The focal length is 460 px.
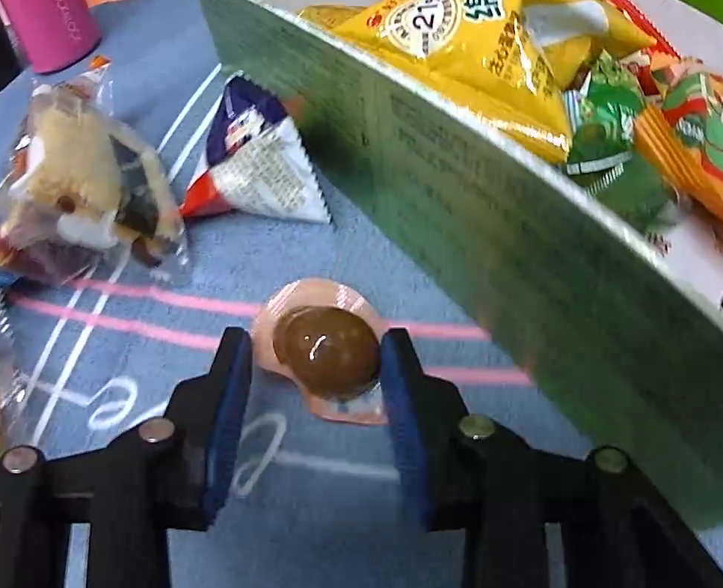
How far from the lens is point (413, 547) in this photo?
10.8cm

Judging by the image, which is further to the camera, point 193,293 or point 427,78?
point 193,293

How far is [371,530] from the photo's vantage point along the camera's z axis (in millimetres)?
111

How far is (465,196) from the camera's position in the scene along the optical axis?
0.339 feet

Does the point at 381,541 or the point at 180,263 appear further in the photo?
the point at 180,263

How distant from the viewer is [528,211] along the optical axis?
87mm

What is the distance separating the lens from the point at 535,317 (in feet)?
0.354

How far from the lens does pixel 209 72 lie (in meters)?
0.228

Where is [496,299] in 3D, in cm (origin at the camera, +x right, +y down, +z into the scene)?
(3.6, 0.2, 12.0)

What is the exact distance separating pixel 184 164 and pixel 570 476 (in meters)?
0.188

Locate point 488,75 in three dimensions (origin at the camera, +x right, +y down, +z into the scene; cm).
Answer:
(3.7, -5.9, 11.5)

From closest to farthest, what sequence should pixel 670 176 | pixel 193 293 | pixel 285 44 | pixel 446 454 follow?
pixel 446 454
pixel 670 176
pixel 285 44
pixel 193 293

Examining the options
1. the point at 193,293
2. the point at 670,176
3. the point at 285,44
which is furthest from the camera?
the point at 193,293

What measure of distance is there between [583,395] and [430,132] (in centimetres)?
7.6

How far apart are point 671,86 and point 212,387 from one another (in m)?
0.174

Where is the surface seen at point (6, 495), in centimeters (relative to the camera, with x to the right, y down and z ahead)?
(-5.6, 3.6, 5.4)

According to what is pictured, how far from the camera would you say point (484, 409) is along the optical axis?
126 millimetres

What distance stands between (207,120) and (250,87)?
0.275ft

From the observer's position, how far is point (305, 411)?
0.130 metres

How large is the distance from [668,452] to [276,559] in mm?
101

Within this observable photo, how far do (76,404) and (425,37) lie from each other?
165 millimetres

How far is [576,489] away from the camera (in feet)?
0.235

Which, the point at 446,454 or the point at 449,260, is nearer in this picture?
the point at 446,454
